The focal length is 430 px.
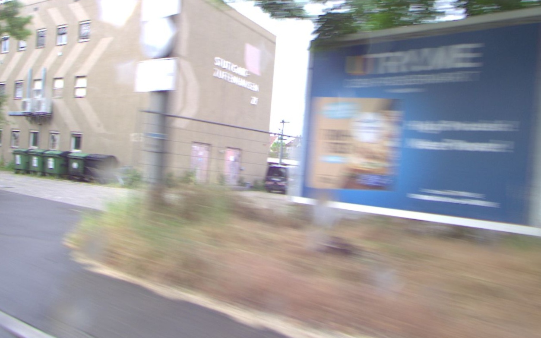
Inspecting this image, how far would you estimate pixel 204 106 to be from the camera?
956 inches

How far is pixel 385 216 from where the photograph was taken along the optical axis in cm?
689

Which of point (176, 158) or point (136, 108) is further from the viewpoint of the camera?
point (176, 158)

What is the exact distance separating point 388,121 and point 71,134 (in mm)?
21298

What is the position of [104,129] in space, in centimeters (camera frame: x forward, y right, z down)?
(2210, -881, -200)

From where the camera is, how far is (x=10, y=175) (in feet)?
69.4

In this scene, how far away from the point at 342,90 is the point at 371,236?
239 cm

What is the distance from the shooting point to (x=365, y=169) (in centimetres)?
700

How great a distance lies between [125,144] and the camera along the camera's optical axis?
21.2 metres

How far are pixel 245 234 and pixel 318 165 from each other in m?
2.17

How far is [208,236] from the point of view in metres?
5.20

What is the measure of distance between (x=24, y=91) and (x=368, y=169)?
85.5ft

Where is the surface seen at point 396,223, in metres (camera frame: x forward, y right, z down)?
(7.63, 2.20, 0.92)

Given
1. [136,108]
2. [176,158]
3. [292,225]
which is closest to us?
[292,225]

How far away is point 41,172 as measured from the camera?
22.2 meters

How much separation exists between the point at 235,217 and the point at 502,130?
389cm

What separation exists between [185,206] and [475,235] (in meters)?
4.65

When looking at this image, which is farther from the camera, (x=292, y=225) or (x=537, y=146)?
(x=292, y=225)

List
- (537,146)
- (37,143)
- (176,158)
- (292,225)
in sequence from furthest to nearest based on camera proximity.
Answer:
(37,143), (176,158), (292,225), (537,146)

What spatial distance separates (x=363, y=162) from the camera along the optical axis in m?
7.03

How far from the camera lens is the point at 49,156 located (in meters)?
21.7

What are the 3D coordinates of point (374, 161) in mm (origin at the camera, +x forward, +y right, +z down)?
(6915, 1655, -120)

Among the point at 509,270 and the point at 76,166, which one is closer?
the point at 509,270
